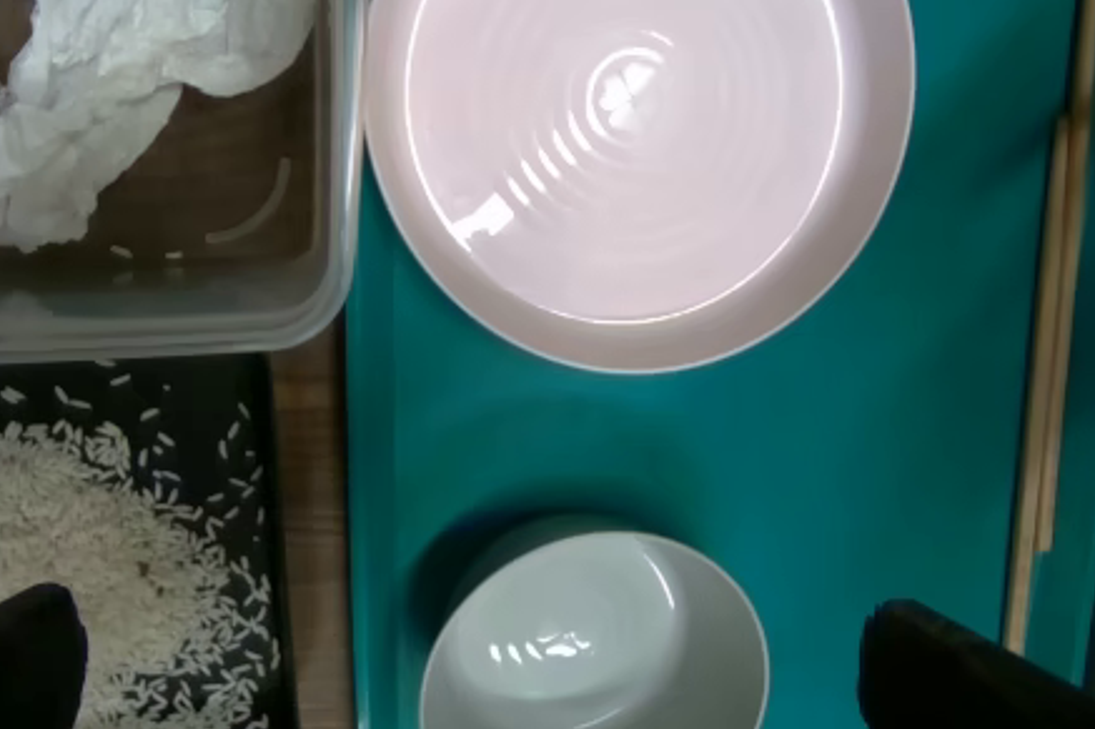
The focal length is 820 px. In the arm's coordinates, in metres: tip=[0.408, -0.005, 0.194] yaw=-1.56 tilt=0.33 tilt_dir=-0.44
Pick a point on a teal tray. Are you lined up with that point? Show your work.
Teal tray: at (815, 457)
Where the gripper would land: (391, 351)
Error right in the image: about 0.167 m
Error up in the image: about -0.044 m
Image right, in the arm's axes = (cos(yaw), sin(yaw)) = (cos(-1.56), sin(-1.56)) = (0.011, -1.000)
Image up, in the arm's axes = (-sin(yaw), cos(yaw)) = (1.000, 0.011)
Move = error right * image right + error up * image up = 0.167 * (0.011, -1.000) + (-0.044) * (1.000, 0.011) = (-0.042, -0.167) m
New position = tip + move = (0.408, -0.005) + (-0.042, -0.167) = (0.366, -0.172) m
Length of the move = sqrt((-0.042)^2 + (-0.167)^2) = 0.172 m
Lined up (within 0.02 m)? 0.172 >= 0.02, so no
